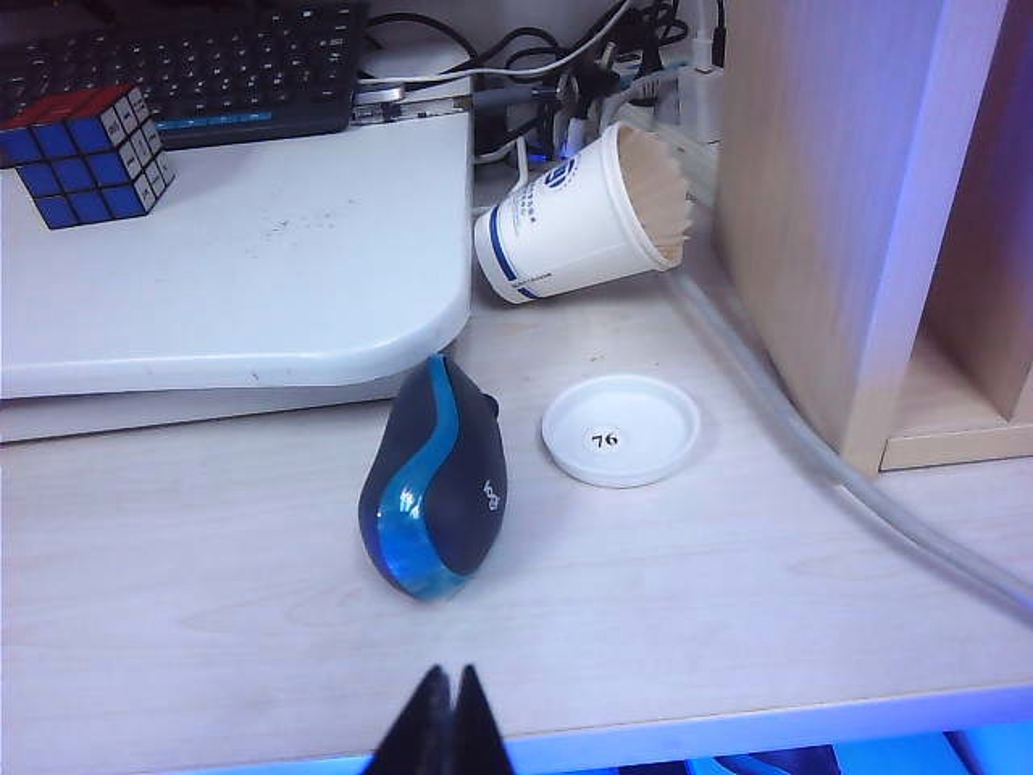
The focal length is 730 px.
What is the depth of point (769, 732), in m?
0.224
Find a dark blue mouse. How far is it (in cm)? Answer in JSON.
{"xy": [431, 504], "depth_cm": 23.5}
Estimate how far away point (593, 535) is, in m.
0.279
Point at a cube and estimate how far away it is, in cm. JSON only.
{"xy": [87, 157], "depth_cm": 39.7}
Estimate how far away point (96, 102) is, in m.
0.402
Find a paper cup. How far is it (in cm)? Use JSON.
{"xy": [568, 233], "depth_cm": 35.6}
